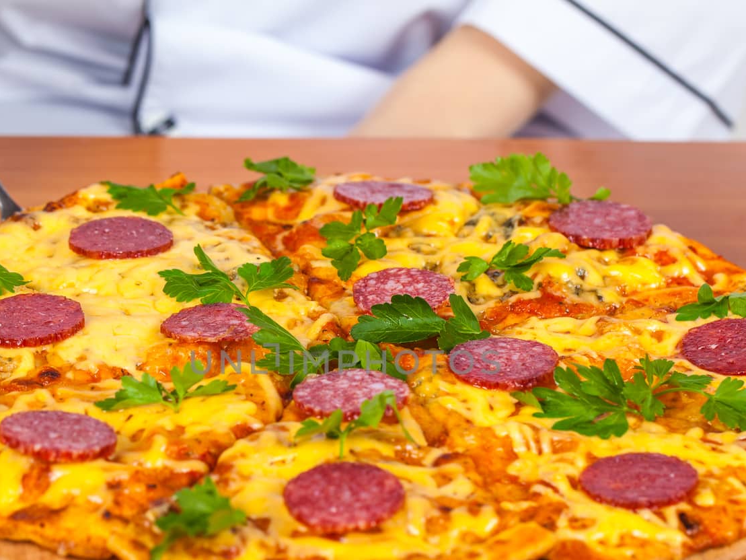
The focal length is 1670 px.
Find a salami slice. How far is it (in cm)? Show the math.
Location: (343, 497)
Edges: (283, 500), (403, 495)
Span in the image = sqrt((403 - 283)^2 + (500 - 495)^2) = 120 px
True span: about 3.6 cm
Distance from the camera = focal length * true span / span in the image = 1670 * 3.6 / 120 = 50.1 cm
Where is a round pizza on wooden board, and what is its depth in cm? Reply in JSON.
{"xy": [348, 396], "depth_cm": 54.5}
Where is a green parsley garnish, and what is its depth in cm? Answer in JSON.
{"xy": [637, 398], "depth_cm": 55.4}
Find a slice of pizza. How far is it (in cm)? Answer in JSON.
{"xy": [79, 363], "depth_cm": 58.6}
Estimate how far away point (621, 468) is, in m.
0.51
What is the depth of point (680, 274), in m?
0.67
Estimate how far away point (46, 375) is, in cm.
57.8
